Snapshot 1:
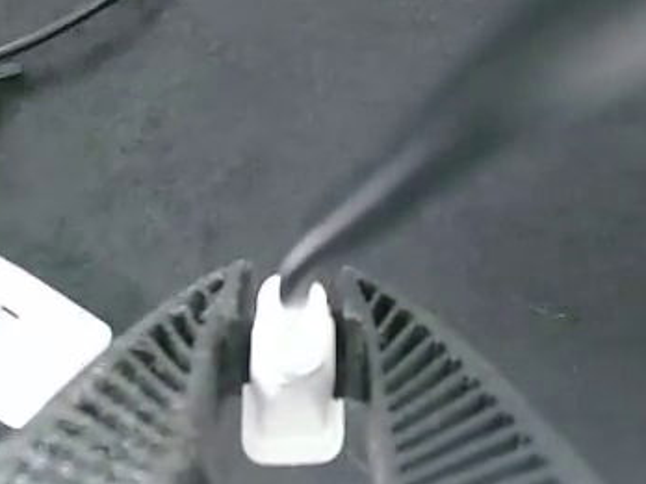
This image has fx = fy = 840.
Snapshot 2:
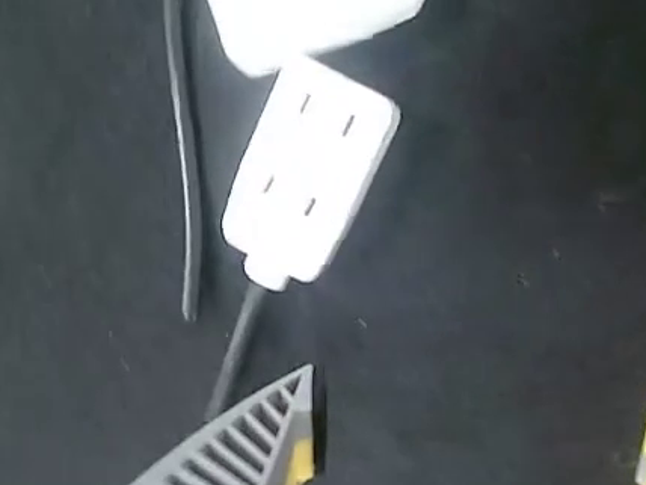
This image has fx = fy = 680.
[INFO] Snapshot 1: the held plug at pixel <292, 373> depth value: 0.119 m.
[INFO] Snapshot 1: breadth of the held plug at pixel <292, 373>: 0.012 m.
